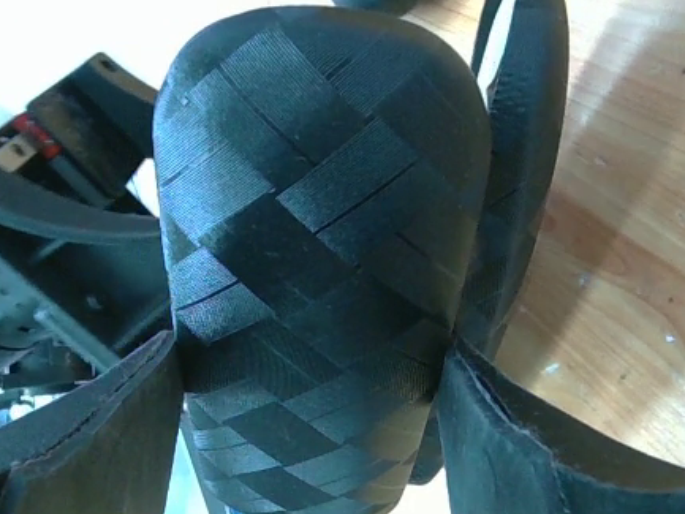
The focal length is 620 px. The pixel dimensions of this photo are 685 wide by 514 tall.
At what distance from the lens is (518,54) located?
13.1 cm

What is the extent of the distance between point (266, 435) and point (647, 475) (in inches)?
3.37

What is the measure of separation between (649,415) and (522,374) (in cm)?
4.4

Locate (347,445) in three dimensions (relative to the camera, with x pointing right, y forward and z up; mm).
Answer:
(1, 134, -41)

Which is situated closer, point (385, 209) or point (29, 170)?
point (385, 209)

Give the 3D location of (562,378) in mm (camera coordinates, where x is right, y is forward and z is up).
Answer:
(65, 182, -36)

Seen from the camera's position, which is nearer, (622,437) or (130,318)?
(622,437)

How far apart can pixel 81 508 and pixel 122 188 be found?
20.2cm

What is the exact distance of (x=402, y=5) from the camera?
21.2cm

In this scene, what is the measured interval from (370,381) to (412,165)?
46 millimetres

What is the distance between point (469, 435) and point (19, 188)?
0.159 meters

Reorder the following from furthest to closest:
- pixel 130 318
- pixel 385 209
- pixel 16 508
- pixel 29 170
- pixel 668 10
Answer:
pixel 29 170 > pixel 130 318 > pixel 668 10 > pixel 385 209 > pixel 16 508

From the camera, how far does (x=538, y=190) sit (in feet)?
0.457

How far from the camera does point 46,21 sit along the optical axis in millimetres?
647

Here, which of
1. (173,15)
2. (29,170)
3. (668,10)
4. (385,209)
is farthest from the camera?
(173,15)

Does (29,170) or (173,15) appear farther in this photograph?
(173,15)

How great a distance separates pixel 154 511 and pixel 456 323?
0.256 ft

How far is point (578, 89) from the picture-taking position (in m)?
0.174

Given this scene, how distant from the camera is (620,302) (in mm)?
164

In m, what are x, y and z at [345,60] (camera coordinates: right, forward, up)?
(0.001, 0.103, 0.033)

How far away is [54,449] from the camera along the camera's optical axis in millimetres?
79

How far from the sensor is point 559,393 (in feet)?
0.599

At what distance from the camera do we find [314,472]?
138 millimetres
